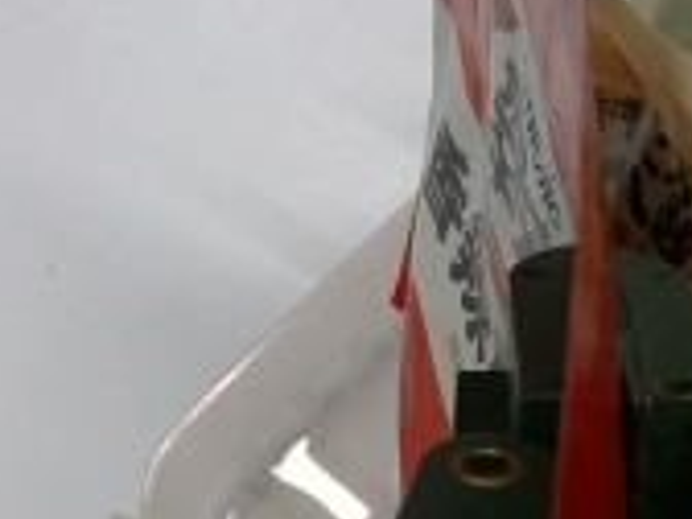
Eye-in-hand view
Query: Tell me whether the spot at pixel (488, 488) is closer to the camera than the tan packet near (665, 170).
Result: Yes
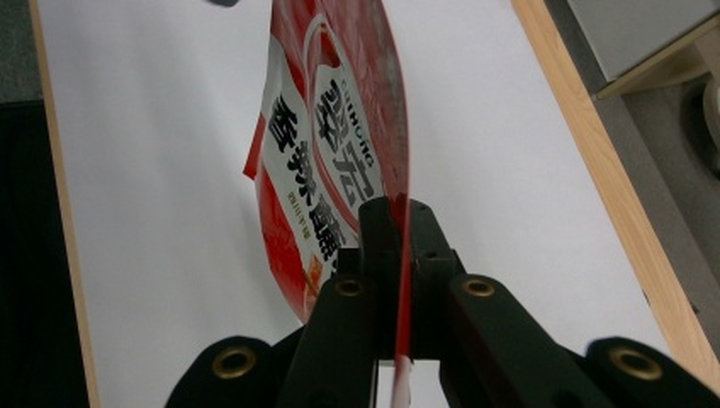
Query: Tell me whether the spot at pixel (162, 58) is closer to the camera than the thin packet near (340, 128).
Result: No
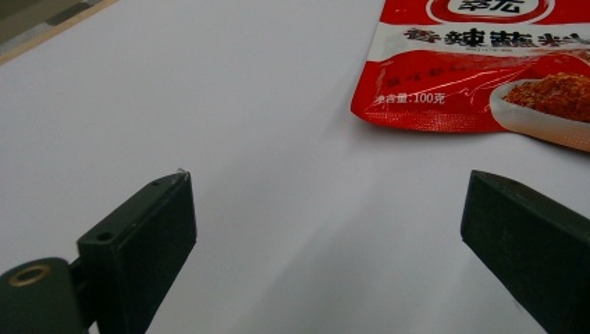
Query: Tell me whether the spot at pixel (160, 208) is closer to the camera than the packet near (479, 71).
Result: Yes
